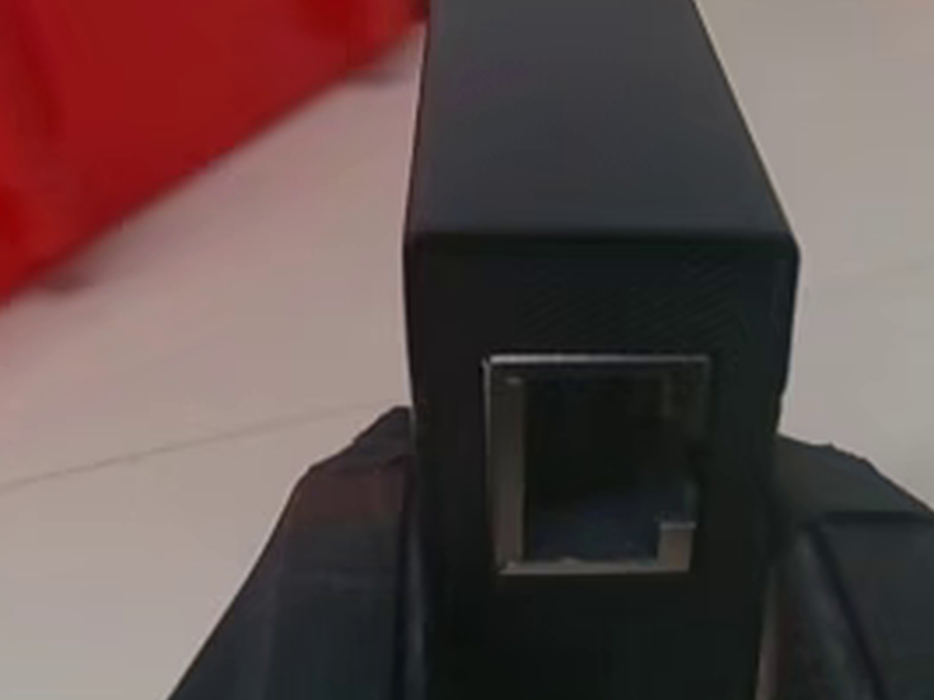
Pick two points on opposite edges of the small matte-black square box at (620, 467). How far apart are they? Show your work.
Physical span ≈ 1.8 cm
Endpoints: (421, 467), (767, 467)
Span in pixels = 767 - 421 = 346 px
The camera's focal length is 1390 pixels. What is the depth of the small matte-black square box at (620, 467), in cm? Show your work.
Distance = focal length · physical span / span in pixels = 1390 · 1.8 / 346 = 7.2 cm
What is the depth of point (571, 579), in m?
0.076
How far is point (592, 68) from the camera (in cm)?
8.9
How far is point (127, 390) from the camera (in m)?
0.244
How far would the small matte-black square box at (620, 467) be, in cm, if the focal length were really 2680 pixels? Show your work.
Distance = focal length · physical span / span in pixels = 2680 · 1.8 / 346 = 13.9 cm
